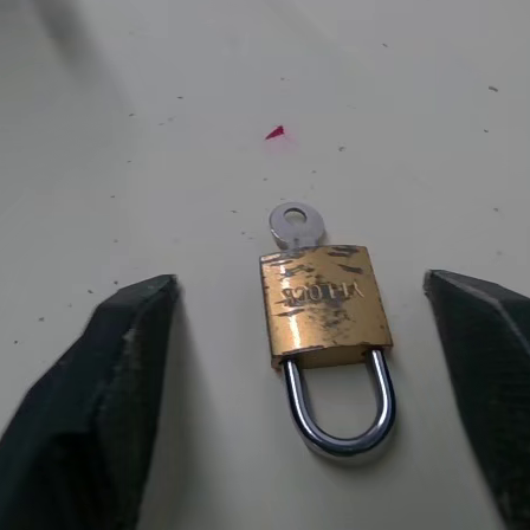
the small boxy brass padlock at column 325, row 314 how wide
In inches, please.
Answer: 1.0
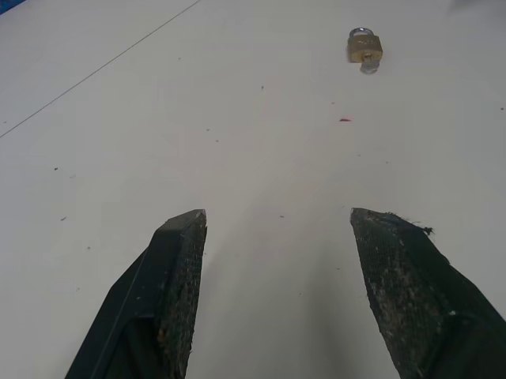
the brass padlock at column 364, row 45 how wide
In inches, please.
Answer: 1.0
